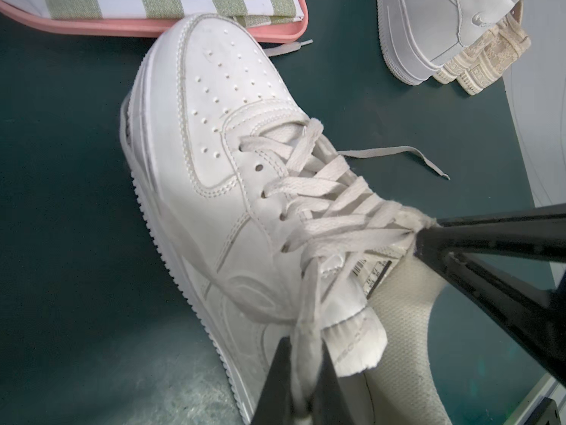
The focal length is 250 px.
Depth estimate for the tray at (137,27), please. approximately 165 mm
Pixel (59,46) vs pixel (75,373), which is nearer the lens? pixel (75,373)
Find the depth of pixel (456,40). approximately 250 mm
Compare the depth of pixel (409,240) and pixel (355,398). Which is farther? pixel (355,398)
